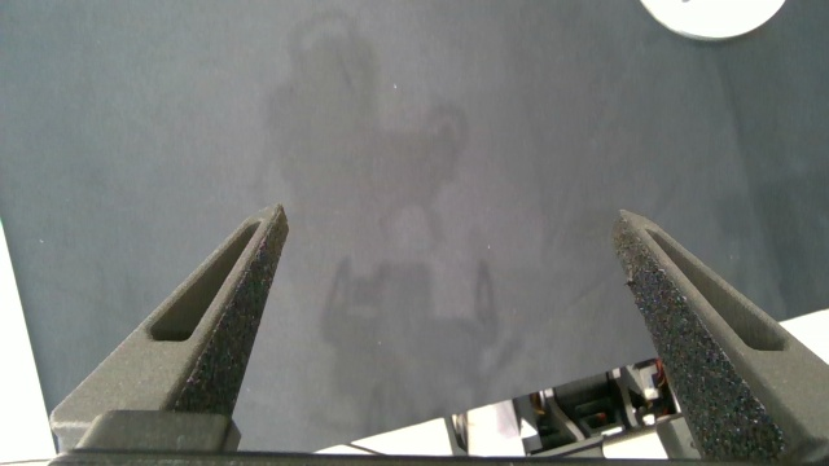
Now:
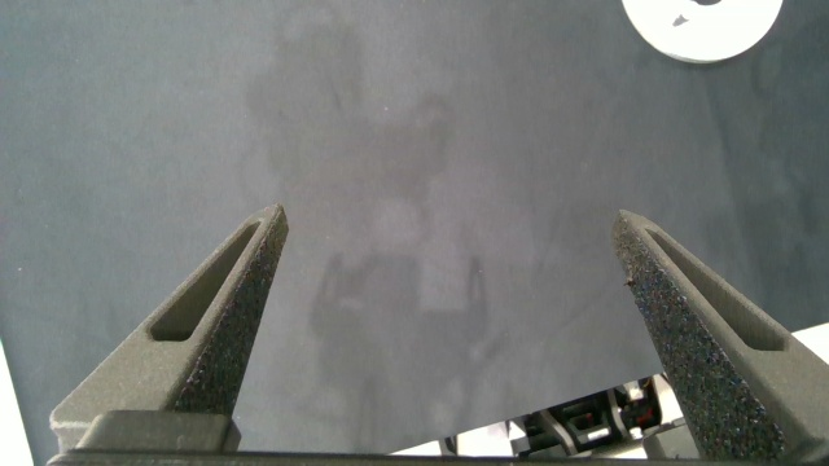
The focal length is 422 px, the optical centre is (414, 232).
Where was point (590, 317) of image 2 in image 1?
[600, 294]
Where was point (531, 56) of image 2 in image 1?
[540, 34]
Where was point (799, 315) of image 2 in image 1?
[816, 295]
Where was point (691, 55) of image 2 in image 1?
[701, 32]
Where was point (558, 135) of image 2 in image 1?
[567, 111]
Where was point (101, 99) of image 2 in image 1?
[120, 77]
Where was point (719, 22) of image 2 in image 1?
out of view
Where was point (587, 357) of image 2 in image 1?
[597, 335]
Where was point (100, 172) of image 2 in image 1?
[118, 148]
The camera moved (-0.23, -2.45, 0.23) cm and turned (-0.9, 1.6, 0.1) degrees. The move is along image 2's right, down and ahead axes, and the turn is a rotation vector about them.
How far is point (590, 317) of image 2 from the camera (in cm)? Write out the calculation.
Same point in image 1: (600, 294)
Lens distortion: small
Without the rotation = (600, 294) rotated by (0.9, -1.6, -0.1) degrees = (586, 286)
Disparity in y = 286 - 317 = -31 px
Pixels from centre = 286 - 232 = 54 px
Depth = (focal length × move down - pixels from centre × move ahead) / disparity = (422 × (-2.45) - 54 × 0.23) / (-31) = (-1033.9 - 12.42) / (-31) = -1046.32 / (-31) = 33.8 cm
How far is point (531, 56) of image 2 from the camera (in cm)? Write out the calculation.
Same point in image 1: (540, 34)
Lens distortion: small
Without the rotation = (540, 34) rotated by (0.9, -1.6, -0.1) degrees = (528, 27)
Disparity in y = 27 - 56 = -29 px
Pixels from centre = 27 - 232 = -205 px
Depth = (focal length × move down - pixels from centre × move ahead) / disparity = (422 × (-2.45) - (-205) × 0.23) / (-29) = (-1033.9 - (-47.15)) / (-29) = -986.75 / (-29) = 34.0 cm
